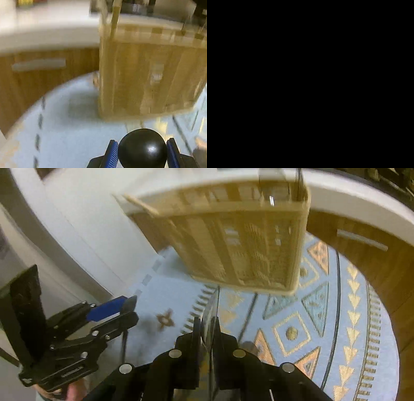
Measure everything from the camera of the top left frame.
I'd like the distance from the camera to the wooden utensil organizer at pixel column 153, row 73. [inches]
8.2 in.
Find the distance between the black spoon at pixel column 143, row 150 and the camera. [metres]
Approximately 0.106 m.
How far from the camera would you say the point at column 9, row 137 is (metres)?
It's about 0.231 m away.
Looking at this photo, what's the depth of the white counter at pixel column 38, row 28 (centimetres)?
About 31.2 cm.
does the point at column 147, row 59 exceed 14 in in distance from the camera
No.
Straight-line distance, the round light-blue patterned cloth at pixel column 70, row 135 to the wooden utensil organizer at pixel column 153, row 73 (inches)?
The distance is about 6.1 in.
